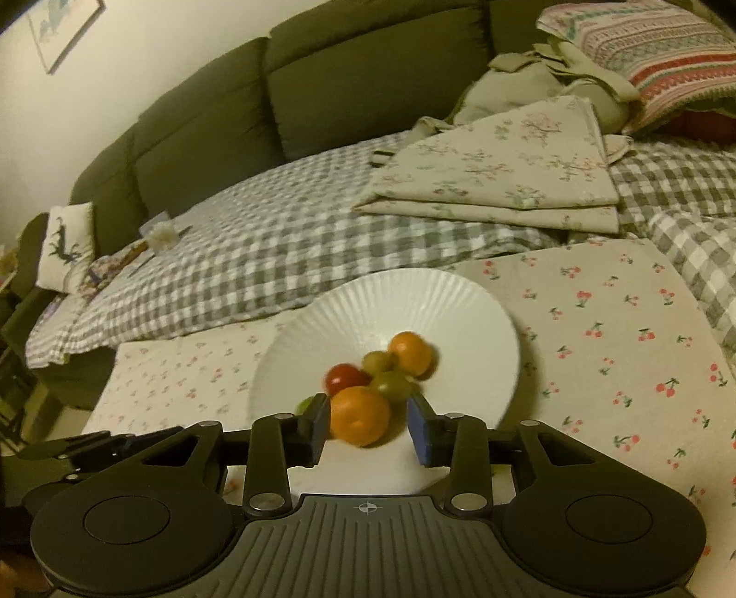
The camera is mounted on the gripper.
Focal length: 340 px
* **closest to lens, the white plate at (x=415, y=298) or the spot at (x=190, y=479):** The spot at (x=190, y=479)
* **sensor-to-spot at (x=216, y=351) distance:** 0.407 m
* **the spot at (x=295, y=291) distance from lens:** 0.397 m
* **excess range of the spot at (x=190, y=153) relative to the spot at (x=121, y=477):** 0.828 m
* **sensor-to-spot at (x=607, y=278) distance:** 0.246 m
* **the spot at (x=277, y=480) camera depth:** 0.063 m
